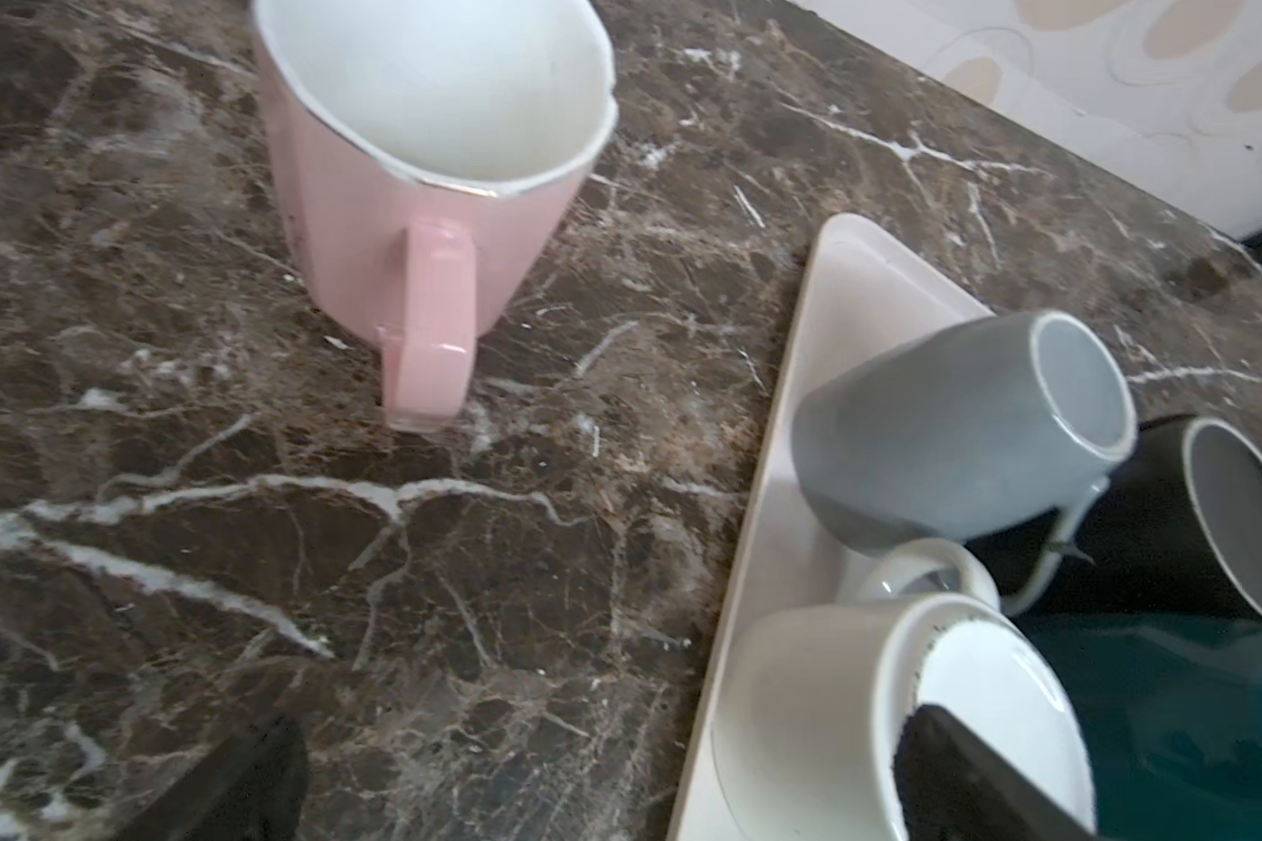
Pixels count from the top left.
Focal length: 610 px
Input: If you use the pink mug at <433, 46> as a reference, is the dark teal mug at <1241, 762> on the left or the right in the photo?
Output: Right.
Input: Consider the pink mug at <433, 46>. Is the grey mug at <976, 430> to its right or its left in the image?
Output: Right.
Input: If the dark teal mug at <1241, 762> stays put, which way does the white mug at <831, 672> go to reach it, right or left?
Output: Right.
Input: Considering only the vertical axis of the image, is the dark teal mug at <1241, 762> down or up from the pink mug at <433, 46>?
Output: Down.
